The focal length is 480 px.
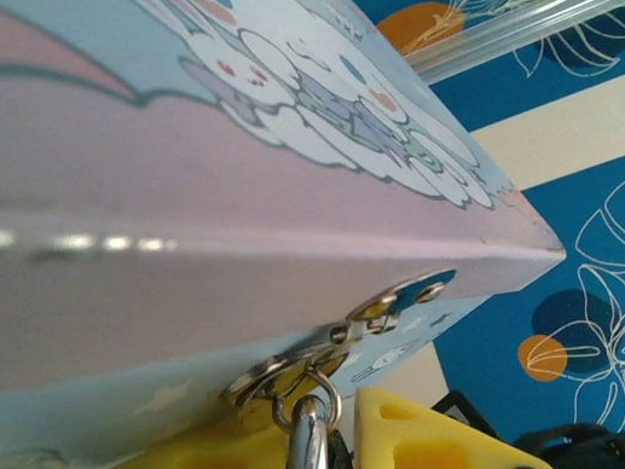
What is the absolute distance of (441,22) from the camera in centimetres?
65.1

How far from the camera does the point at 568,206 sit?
0.674 meters

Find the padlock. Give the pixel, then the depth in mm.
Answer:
(306, 450), 60 mm

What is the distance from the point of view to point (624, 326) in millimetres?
621

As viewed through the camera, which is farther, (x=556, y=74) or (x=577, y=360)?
(x=556, y=74)

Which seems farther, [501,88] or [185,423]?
[501,88]

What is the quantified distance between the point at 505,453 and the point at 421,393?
2.145 feet

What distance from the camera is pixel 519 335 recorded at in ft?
2.155

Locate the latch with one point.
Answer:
(334,347)

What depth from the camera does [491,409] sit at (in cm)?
64.6

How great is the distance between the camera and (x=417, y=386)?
681 mm

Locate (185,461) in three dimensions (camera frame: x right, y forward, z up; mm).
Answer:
(-19, 69, -34)

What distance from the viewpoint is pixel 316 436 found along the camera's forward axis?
0.061 m

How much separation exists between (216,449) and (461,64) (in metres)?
0.767

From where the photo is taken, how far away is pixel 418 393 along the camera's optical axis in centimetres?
67.8

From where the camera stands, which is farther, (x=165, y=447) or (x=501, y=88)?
(x=501, y=88)

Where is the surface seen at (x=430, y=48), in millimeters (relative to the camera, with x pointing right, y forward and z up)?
(175, 702, 274)

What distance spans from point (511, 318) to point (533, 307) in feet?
0.109
